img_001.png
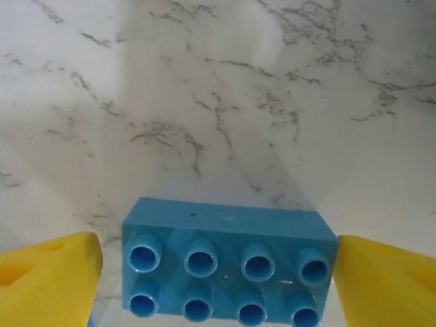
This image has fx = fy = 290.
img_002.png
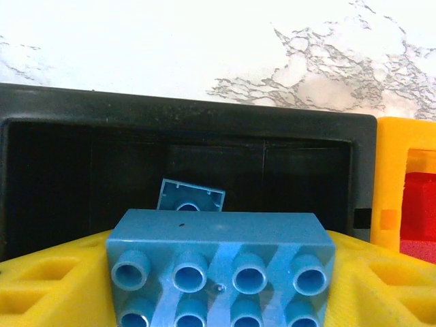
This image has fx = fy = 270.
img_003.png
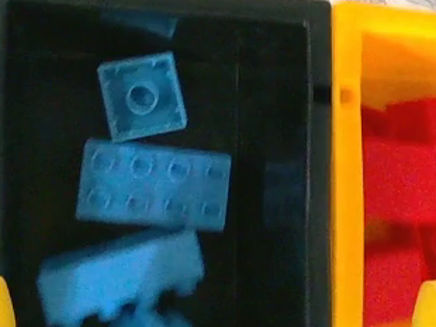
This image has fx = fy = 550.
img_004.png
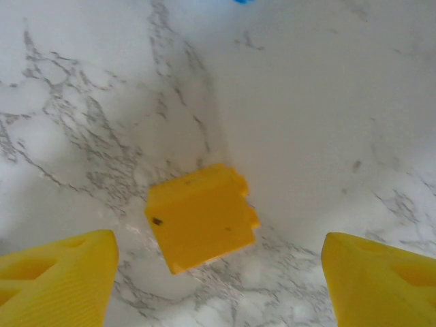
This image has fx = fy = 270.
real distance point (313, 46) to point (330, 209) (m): 0.091
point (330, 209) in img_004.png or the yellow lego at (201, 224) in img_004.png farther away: point (330, 209) in img_004.png
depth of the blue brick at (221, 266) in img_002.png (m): 0.074
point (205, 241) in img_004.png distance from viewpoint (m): 0.111
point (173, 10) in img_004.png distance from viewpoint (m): 0.121
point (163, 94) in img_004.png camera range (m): 0.127
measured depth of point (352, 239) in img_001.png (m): 0.086
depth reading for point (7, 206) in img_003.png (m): 0.177
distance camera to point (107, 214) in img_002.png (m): 0.145
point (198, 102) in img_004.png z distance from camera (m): 0.130
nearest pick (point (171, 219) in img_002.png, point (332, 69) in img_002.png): point (171, 219) in img_002.png
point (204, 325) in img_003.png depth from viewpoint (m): 0.259
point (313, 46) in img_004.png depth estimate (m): 0.135
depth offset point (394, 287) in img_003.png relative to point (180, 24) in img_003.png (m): 0.056
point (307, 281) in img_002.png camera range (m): 0.075
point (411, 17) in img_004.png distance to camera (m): 0.141
